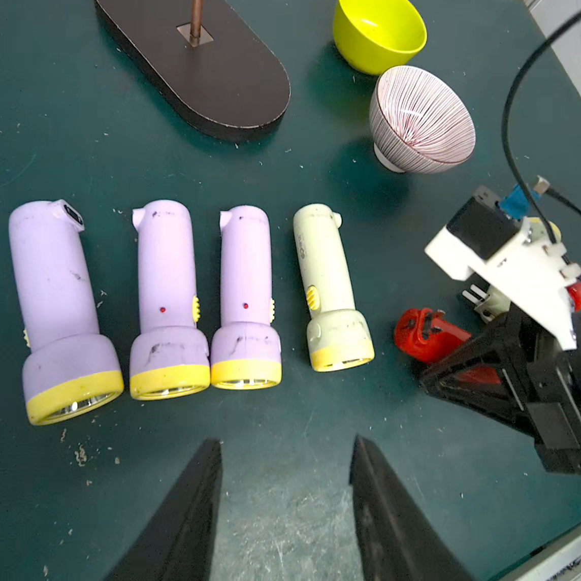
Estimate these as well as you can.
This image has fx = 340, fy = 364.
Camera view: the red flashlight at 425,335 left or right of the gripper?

I'd say right.

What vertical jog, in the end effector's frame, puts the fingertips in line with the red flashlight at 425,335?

It's 0.074 m down.

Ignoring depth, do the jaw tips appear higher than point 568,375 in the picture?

No.

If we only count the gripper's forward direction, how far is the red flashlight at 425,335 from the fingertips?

0.148 m along the approach axis.

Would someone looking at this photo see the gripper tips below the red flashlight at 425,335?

Yes.

